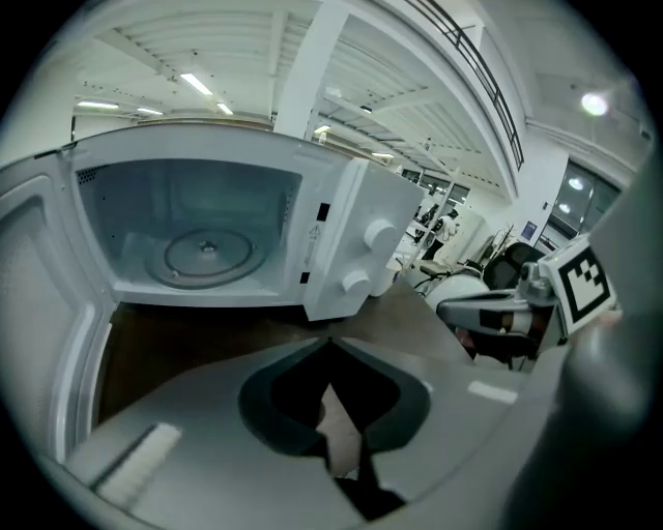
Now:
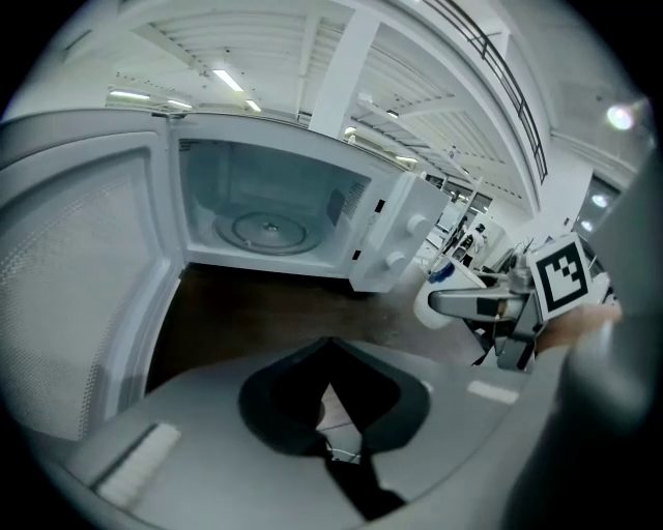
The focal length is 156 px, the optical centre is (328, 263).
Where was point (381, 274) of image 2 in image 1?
[338, 300]
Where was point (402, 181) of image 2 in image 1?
[348, 176]
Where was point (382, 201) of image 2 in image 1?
[326, 205]
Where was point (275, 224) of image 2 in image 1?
[213, 242]
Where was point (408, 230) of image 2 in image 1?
[366, 242]
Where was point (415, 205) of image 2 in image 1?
[373, 207]
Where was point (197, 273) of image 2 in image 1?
[130, 313]
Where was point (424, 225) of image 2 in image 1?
[388, 233]
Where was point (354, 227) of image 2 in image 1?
[293, 244]
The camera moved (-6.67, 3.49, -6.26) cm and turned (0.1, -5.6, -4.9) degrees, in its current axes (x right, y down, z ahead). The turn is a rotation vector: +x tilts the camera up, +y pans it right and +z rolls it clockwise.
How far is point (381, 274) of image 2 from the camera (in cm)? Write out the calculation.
Same point in image 1: (338, 300)
Lens distortion: small
Without the rotation = (338, 300) rotated by (-0.1, 5.6, 4.9) degrees = (350, 302)
Parallax in x = 350 - 381 = -31 px
Pixels from centre = 350 - 328 = 22 px
Depth = (focal length * move right - pixels from centre * move ahead) / parallax = (156 * (-6.67) - 22 * (-6.26)) / (-31) = (-1040.52 - (-137.72)) / (-31) = -902.8 / (-31) = 29.1 cm
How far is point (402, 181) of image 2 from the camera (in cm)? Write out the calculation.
Same point in image 1: (348, 176)
Lens distortion: too large to triangulate
Depth by eye ≈ 20.4 cm
